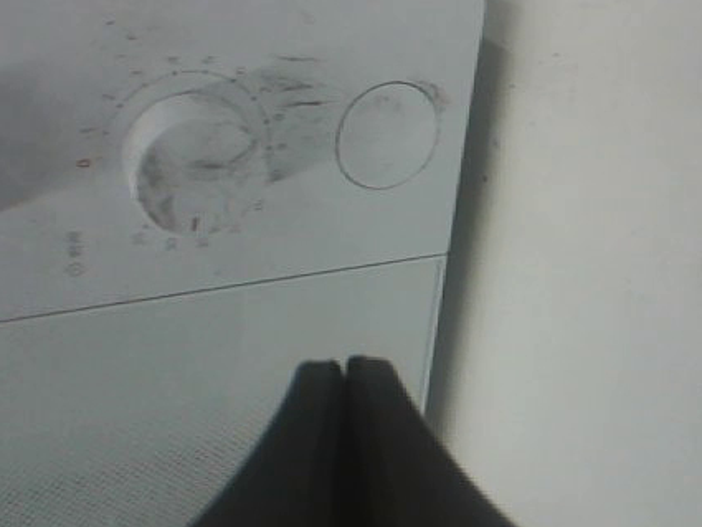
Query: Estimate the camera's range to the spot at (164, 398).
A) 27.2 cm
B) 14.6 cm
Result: A
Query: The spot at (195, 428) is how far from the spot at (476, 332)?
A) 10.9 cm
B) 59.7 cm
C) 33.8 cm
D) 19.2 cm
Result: A
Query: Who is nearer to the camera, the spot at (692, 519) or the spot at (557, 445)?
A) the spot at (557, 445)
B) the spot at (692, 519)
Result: B
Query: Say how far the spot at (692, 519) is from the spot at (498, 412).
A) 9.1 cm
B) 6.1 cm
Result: A
